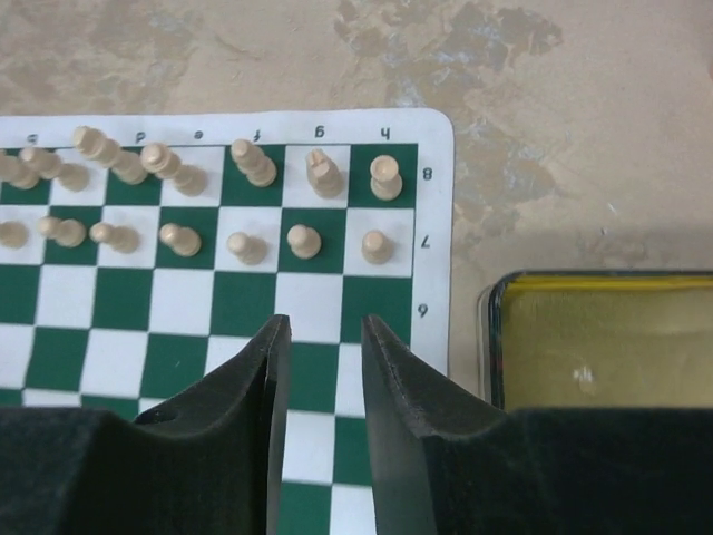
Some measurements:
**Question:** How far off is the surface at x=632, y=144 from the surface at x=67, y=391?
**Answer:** 0.340 m

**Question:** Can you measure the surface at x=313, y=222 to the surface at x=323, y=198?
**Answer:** 0.014 m

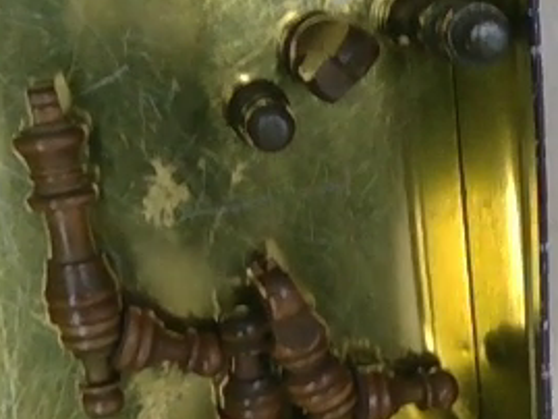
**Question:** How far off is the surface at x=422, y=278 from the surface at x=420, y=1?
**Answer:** 0.072 m

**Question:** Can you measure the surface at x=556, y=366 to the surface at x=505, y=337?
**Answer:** 0.056 m

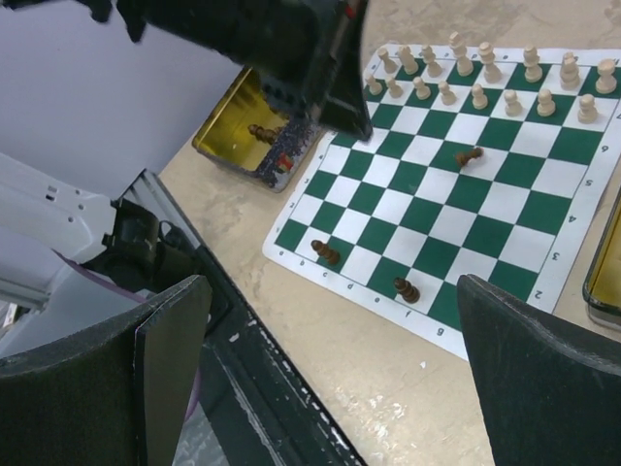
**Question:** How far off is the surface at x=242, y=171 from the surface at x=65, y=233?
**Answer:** 0.219 m

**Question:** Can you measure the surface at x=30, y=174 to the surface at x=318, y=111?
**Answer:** 0.291 m

